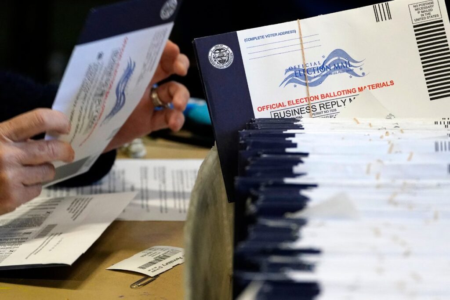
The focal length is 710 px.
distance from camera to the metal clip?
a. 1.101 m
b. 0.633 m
b. 0.633 m
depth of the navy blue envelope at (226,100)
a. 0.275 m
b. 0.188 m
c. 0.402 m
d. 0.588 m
d. 0.588 m
